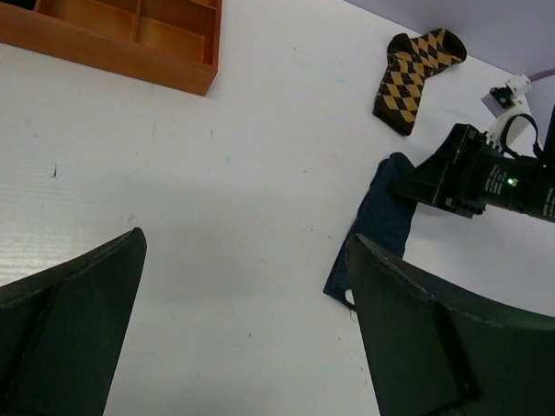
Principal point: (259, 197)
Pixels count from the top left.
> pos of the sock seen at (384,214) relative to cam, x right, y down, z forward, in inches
(6.5, 0.9, 18.7)
